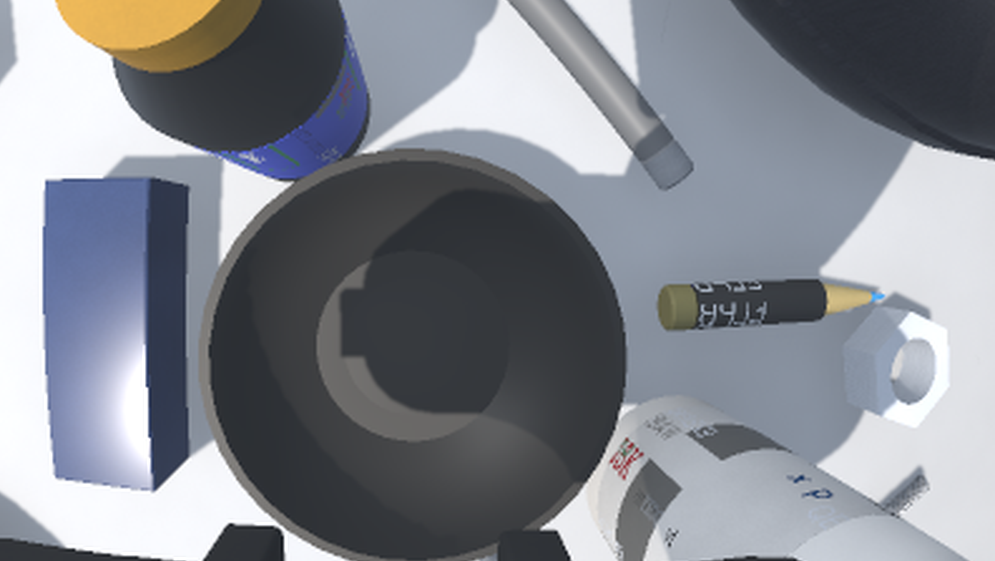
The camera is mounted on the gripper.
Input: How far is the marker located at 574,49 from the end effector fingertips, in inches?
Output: 5.9 inches.
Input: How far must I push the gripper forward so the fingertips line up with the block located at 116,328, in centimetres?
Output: 5.1 centimetres.
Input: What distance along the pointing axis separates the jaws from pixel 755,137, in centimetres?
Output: 8.6 centimetres.
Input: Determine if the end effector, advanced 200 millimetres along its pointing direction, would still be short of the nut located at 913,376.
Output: No.
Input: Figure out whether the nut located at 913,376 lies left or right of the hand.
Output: Right.
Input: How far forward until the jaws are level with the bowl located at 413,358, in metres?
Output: 0.081 metres.
